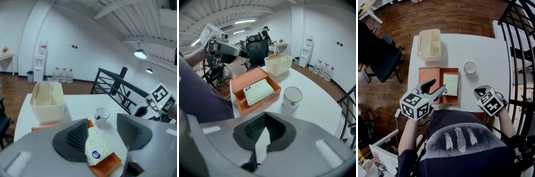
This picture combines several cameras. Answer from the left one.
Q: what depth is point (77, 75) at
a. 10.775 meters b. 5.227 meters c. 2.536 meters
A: c. 2.536 meters
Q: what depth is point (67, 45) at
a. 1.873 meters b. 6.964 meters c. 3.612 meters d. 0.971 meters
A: a. 1.873 meters
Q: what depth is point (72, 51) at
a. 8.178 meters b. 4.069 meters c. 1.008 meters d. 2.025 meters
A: d. 2.025 meters
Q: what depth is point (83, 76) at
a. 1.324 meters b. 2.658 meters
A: b. 2.658 meters
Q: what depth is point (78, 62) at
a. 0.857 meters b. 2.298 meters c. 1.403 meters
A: b. 2.298 meters
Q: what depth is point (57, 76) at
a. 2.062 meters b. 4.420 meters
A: a. 2.062 meters
